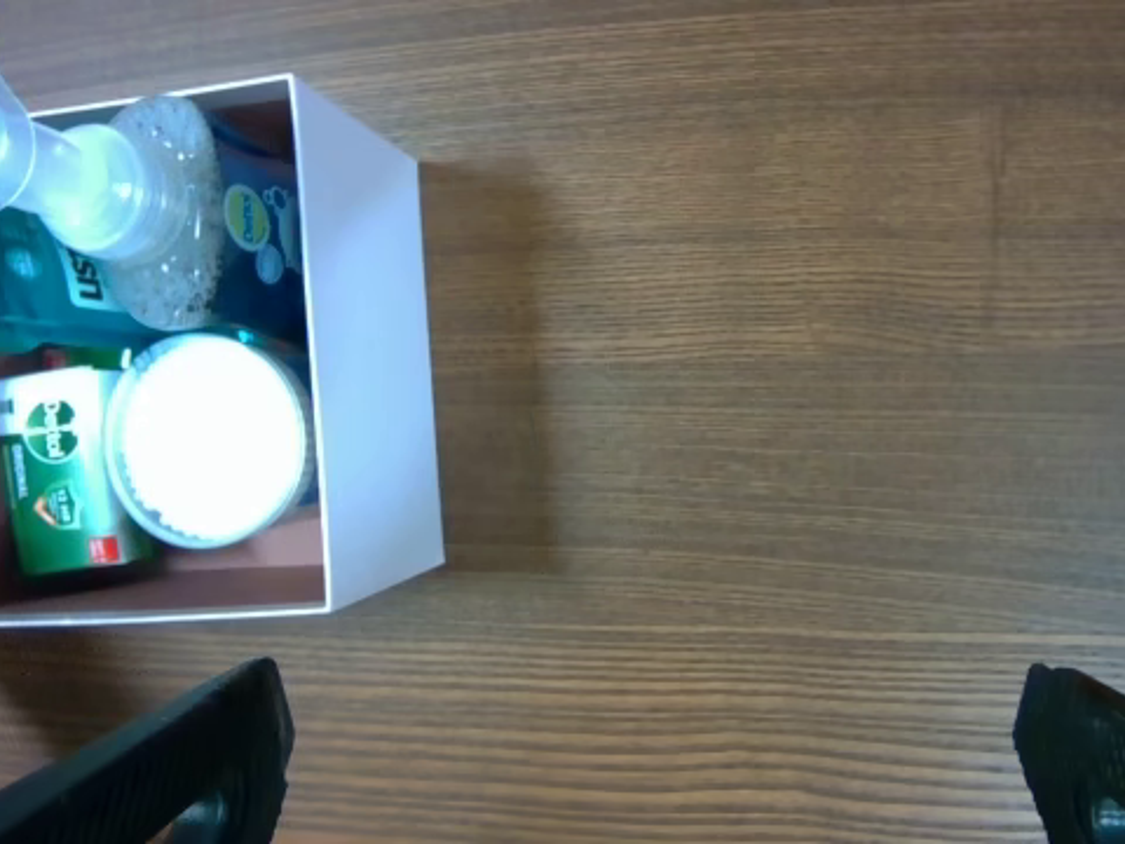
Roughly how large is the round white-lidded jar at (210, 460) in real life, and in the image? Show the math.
Real size ≈ 8.0 cm
Opposite edges: (203, 334), (216, 546)
Apparent size = sqrt((216 - 203)^2 + (546 - 334)^2) = 212 px
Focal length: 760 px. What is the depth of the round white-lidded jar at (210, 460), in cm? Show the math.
Depth = focal length * real size / apparent size = 760 * 8.0 / 212 = 28.7 cm
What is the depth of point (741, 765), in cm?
33.6
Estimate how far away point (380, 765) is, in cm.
36.1
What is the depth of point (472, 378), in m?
0.352
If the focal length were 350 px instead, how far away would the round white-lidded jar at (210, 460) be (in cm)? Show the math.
Depth = focal length * real size / apparent size = 350 * 8.0 / 212 = 13.2 cm
